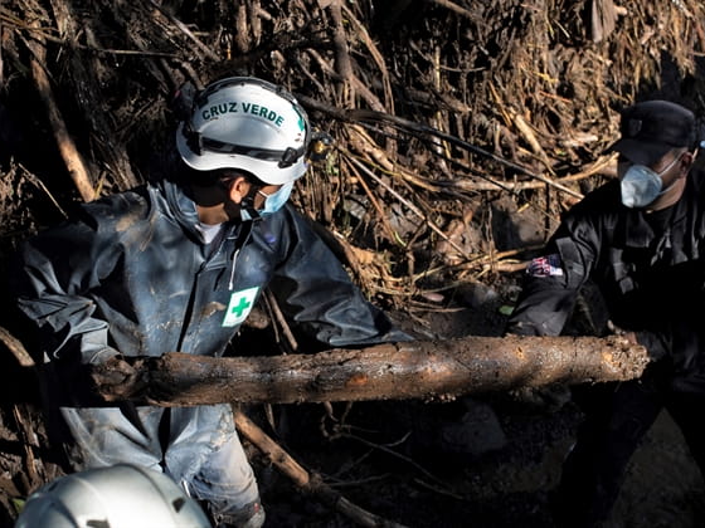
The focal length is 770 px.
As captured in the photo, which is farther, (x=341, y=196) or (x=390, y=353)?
(x=341, y=196)

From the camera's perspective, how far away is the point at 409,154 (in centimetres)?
483

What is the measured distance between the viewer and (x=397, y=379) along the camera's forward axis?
2.43 meters

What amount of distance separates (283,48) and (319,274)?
1.17 m

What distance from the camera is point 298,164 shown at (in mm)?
2434

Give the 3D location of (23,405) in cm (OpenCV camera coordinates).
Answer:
(-157, 68, 373)

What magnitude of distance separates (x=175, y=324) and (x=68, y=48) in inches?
57.1

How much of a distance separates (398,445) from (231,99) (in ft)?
7.61

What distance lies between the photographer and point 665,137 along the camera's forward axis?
2.90m

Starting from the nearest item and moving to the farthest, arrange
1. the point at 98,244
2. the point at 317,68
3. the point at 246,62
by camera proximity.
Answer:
the point at 98,244, the point at 246,62, the point at 317,68

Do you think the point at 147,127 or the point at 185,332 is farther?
the point at 147,127

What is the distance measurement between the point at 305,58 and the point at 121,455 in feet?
7.30

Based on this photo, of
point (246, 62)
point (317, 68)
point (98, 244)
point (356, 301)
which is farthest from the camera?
point (317, 68)

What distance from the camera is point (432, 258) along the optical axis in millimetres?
4623

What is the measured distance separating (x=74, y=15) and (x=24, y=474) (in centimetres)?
220

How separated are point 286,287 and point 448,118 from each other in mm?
2610

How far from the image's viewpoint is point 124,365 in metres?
2.20

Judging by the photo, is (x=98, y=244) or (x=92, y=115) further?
(x=92, y=115)

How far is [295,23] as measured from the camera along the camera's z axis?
13.1 ft

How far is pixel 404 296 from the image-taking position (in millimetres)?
4361

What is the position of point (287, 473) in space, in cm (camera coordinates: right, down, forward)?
(-30, 97, 360)

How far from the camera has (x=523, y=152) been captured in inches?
205

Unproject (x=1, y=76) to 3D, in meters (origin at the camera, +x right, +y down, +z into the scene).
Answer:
(-1.44, -0.77, 3.21)
